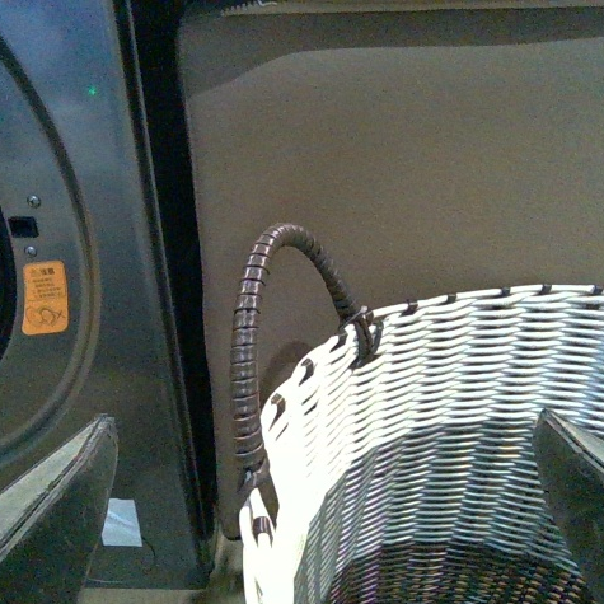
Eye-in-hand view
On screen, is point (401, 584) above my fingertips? no
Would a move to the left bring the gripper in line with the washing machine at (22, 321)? yes
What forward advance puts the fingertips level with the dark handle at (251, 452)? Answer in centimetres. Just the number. 7.4
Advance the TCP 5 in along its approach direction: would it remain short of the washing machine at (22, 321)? yes
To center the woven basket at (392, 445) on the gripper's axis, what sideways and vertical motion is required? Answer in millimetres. right 85; down 220
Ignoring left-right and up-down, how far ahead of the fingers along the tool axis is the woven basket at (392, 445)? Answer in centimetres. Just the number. 21.5
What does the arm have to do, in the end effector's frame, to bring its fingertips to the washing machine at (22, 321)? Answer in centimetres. left 20.9; down 13.9; forward 26.9
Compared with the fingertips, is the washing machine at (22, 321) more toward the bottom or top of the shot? top
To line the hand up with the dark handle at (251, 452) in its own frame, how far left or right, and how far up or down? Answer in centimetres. left 1.7; down 8.3
